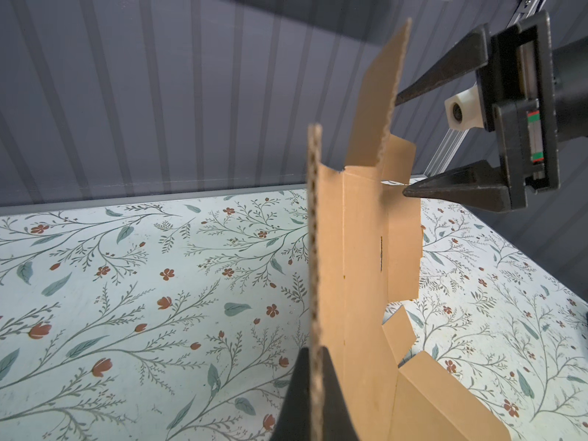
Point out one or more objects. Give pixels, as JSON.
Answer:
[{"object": "paper box", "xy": [363, 286]}]

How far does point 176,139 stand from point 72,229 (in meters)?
0.185

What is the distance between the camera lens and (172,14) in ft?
1.077

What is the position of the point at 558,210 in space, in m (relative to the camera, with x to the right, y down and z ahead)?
(0.620, -0.022, 0.533)

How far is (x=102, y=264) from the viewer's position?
325 mm

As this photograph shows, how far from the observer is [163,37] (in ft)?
1.111

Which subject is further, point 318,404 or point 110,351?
point 110,351

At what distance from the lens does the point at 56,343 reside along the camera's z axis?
0.257 metres

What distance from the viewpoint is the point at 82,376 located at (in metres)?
0.241

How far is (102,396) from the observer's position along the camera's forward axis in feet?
0.763

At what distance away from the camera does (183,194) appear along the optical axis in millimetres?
463

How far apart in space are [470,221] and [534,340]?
0.298m

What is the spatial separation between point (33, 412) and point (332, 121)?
1.793ft

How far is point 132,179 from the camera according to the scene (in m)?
0.435

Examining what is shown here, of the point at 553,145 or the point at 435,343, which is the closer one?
the point at 553,145

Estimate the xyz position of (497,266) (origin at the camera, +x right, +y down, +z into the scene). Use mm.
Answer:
(423, 90, 483)

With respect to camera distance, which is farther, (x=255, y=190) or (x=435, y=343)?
(x=255, y=190)

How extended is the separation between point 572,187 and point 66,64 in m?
0.924
